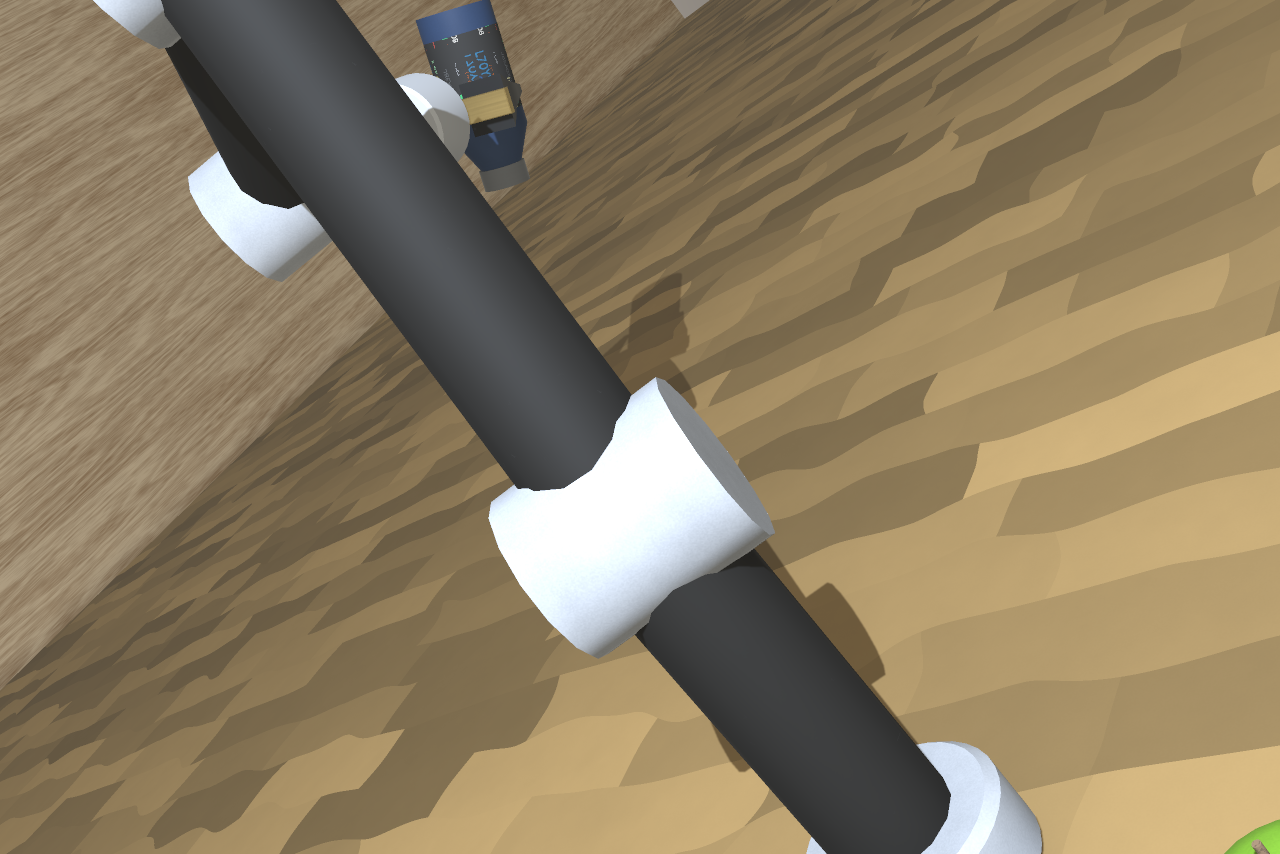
Q: distance camera the bottle at (472, 57)
(A) 82.5 cm
(B) 46.5 cm
(C) 26.2 cm
(D) 14.8 cm
A: A
Q: What depth does the camera see the spot at pixel (681, 652) at?
(A) 45.0 cm
(B) 94.7 cm
(C) 21.3 cm
(D) 10.1 cm
A: A
Q: the depth at the spot at pixel (754, 705)?
(A) 45.4 cm
(B) 21.6 cm
A: A
Q: which is nearer, the spot at pixel (771, 669) or the spot at pixel (851, 102)
(A) the spot at pixel (771, 669)
(B) the spot at pixel (851, 102)
A: A
